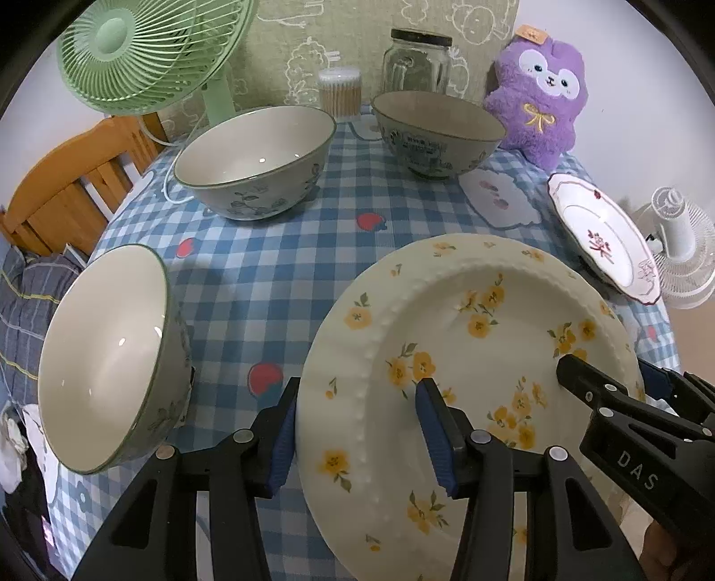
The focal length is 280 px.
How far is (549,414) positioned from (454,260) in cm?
10.4

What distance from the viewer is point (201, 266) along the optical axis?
19.3 centimetres

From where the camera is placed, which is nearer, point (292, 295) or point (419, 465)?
point (419, 465)

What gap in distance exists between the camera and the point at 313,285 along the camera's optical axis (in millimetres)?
185

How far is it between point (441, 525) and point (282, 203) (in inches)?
8.24

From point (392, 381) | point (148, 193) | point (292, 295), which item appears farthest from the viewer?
point (148, 193)

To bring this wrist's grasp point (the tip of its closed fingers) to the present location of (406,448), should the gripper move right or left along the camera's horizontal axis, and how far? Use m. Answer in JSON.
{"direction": "right", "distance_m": 0.020}

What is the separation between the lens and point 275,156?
0.21 meters

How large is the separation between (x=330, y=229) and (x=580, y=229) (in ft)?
0.87

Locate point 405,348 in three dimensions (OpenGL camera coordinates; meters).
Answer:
(0.021, -0.017, -0.127)

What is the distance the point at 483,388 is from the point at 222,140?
274 millimetres

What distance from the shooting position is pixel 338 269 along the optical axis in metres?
0.19

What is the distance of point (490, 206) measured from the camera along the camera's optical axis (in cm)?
22.8

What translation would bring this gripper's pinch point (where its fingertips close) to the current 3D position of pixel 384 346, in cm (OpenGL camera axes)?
(1.1, 2.0, 1.4)

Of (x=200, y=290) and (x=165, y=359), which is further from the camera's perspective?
(x=200, y=290)

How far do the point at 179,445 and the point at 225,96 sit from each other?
34.8 cm

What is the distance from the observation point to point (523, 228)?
21.6 cm

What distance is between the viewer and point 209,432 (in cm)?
13.7

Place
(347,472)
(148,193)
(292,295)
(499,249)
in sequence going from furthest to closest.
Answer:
(148,193)
(292,295)
(499,249)
(347,472)

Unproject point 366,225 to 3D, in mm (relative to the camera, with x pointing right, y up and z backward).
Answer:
(4, 69, -211)

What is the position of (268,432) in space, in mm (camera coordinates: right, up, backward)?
(-29, -38, -78)

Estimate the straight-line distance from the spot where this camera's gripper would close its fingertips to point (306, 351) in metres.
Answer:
0.05

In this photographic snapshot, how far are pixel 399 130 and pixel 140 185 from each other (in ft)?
1.12

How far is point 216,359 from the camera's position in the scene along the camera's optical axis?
15.9cm

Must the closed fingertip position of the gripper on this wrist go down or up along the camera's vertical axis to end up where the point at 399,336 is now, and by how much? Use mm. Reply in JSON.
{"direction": "up", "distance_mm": 24}

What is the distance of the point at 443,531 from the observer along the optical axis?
8.6 centimetres

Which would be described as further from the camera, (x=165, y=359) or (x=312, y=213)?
(x=312, y=213)
